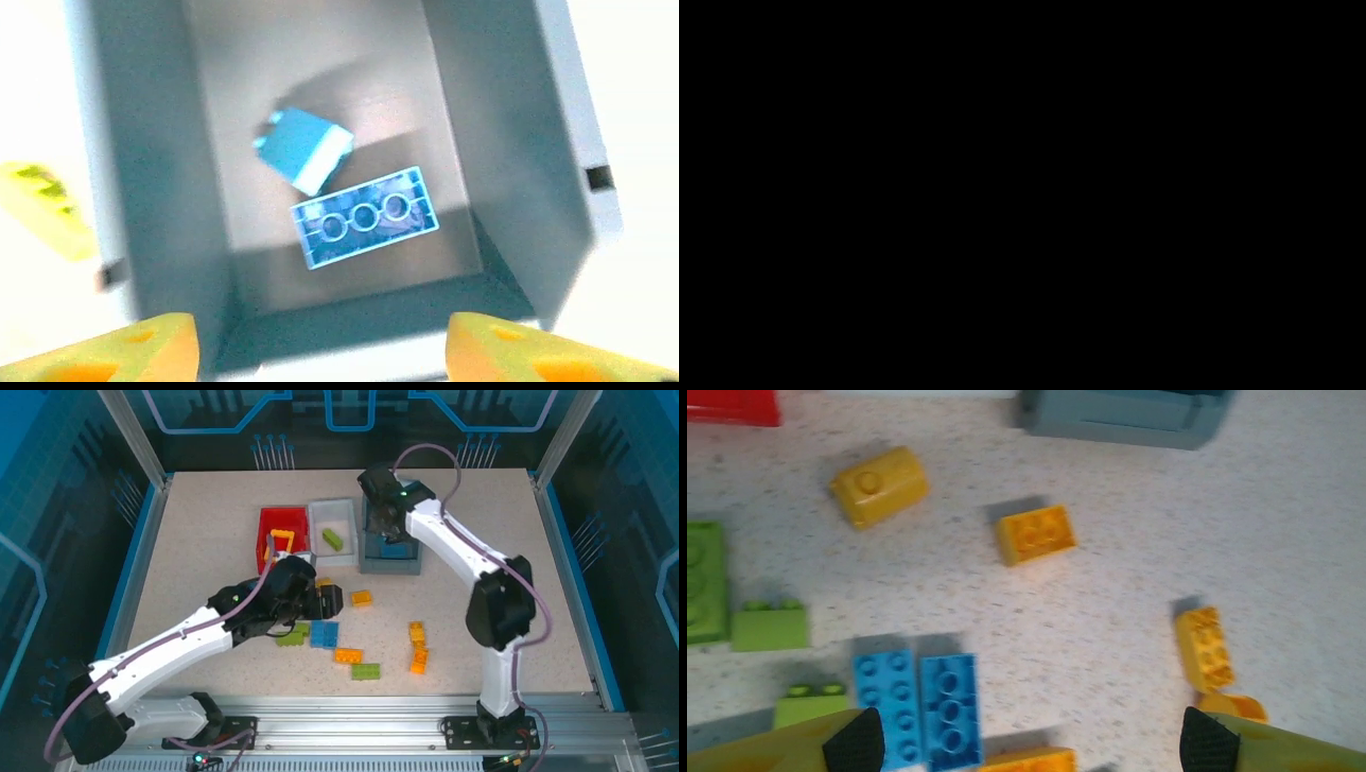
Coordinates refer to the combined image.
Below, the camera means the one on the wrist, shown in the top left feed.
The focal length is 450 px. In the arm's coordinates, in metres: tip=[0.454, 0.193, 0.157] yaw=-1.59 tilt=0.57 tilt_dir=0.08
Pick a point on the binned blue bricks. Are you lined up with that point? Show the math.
Binned blue bricks: at (364, 217)
Going straight down, the gripper lands at: (338, 263)
Error right in the image: about 0.014 m
Error up in the image: about 0.024 m
Image right, in the arm's axes = (cos(yaw), sin(yaw)) = (cos(-1.59), sin(-1.59)) = (-0.019, -1.000)
Image up, in the arm's axes = (-sin(yaw), cos(yaw)) = (1.000, -0.019)
Move = error right * image right + error up * image up = 0.014 * (-0.019, -1.000) + 0.024 * (1.000, -0.019) = (0.024, -0.014) m
Goal = tip + move = (0.454, 0.193) + (0.024, -0.014) = (0.478, 0.179) m
Length of the move = sqrt(0.024^2 + (-0.014)^2) = 0.028 m
Lined up (within 0.02 m)? 0.028 >= 0.02, so no
